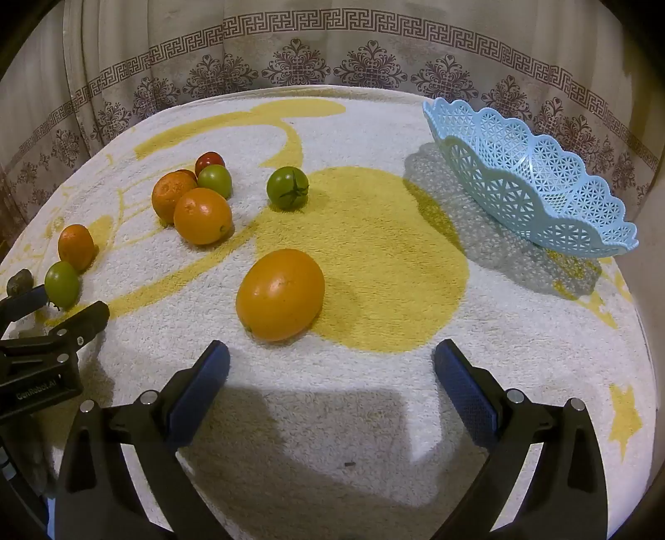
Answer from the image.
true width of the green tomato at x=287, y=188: 1.1 inches
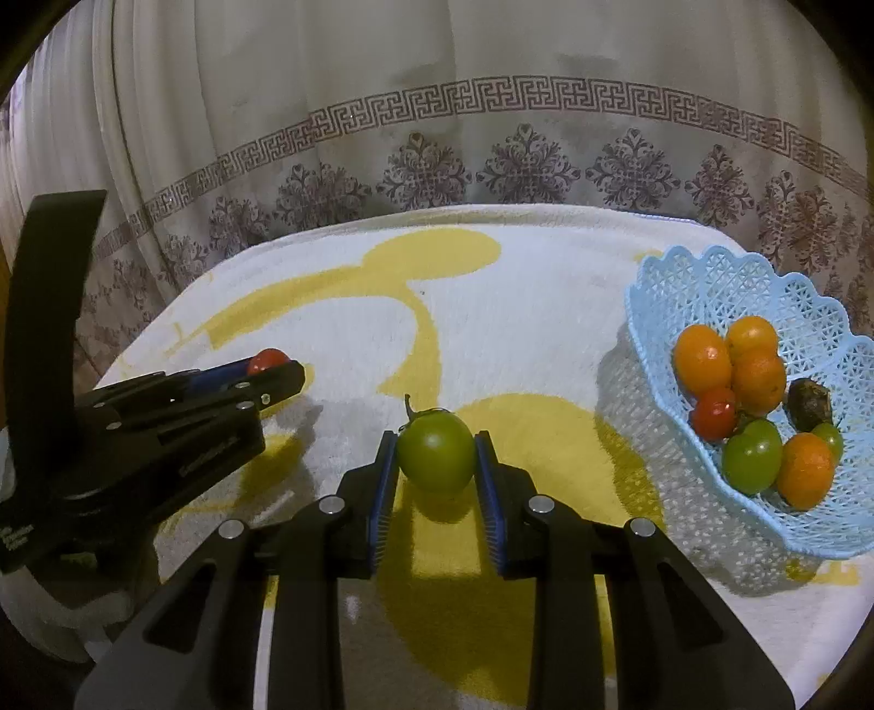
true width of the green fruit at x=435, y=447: 1.0 inches
